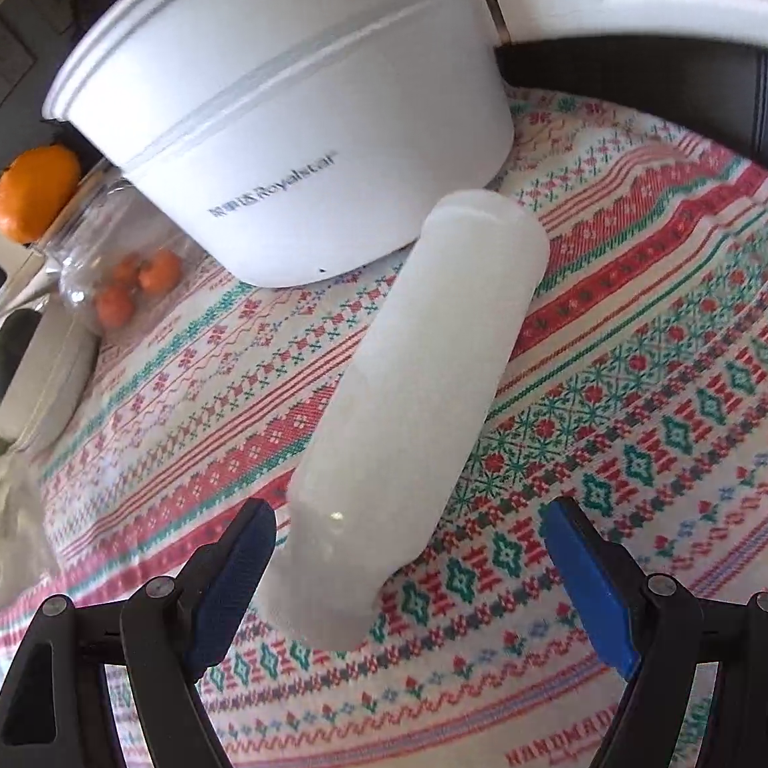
[request] Please work out how wide the white plastic bottle is. Report lengths in metres. Round it.
[reply] 0.05
[request] Not the pixel distance, the real one: how far is the white plastic bottle at [409, 404] from the white Royalstar pot at [301, 123] (metres)? Round it.
[reply] 0.11
